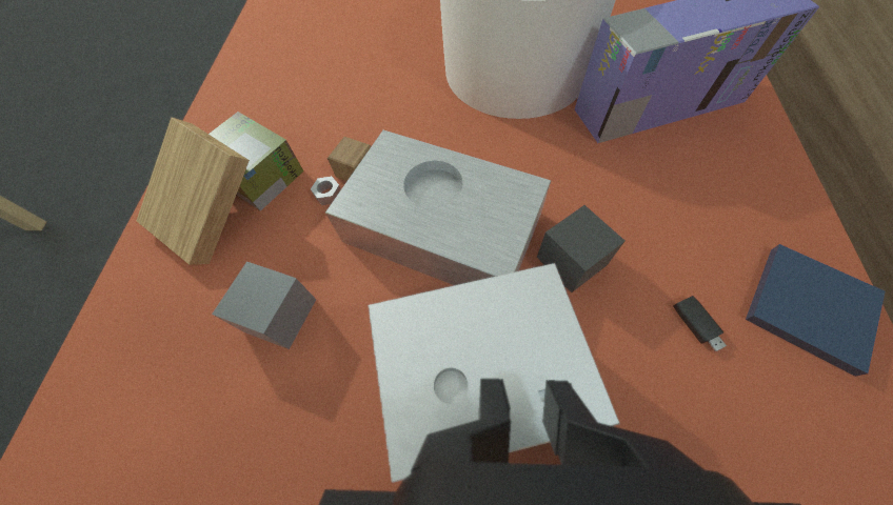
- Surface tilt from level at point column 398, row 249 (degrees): 90
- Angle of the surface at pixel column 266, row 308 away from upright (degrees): 90
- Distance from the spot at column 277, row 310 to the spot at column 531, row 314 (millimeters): 145
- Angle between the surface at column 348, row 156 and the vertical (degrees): 90
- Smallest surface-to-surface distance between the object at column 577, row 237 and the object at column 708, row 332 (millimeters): 47
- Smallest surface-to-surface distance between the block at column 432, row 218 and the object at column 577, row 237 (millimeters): 8
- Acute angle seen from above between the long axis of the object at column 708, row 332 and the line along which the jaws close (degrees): 65
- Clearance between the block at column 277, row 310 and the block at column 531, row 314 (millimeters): 61
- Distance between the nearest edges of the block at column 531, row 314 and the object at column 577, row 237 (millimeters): 27
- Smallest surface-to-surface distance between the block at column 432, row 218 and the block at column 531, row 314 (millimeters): 7
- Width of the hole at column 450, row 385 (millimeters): 15
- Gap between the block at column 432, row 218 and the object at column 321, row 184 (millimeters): 23
